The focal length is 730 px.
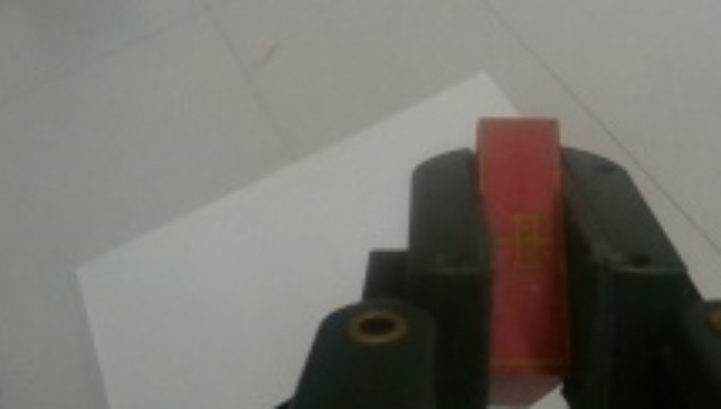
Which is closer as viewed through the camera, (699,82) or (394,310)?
(394,310)

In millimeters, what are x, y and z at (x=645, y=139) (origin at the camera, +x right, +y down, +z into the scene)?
(92, -21, 224)

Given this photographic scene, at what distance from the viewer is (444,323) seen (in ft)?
0.255

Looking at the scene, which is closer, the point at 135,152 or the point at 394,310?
the point at 394,310

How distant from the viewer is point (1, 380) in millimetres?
228

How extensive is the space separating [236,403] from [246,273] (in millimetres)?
40

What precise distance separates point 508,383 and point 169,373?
149 mm

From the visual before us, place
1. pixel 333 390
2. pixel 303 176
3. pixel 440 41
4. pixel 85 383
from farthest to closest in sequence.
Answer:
1. pixel 440 41
2. pixel 303 176
3. pixel 85 383
4. pixel 333 390

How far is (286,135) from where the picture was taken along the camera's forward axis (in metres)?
0.256

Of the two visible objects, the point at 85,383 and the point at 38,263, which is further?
the point at 38,263

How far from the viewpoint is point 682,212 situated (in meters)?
0.208

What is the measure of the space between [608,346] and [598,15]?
210mm

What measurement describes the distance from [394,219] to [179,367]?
75 millimetres

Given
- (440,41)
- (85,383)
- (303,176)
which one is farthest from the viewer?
(440,41)

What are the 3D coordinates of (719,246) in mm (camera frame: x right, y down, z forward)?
(103, 12, 200)

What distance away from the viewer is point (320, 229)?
0.232 meters

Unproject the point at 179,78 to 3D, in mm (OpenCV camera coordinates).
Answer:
(-67, -48, 281)

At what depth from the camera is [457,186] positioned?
9.6cm

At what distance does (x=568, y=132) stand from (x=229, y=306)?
0.119m

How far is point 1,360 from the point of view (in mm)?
232

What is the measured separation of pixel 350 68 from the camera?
26.7cm

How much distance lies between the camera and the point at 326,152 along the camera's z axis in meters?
0.248

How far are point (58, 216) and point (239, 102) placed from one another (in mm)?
71
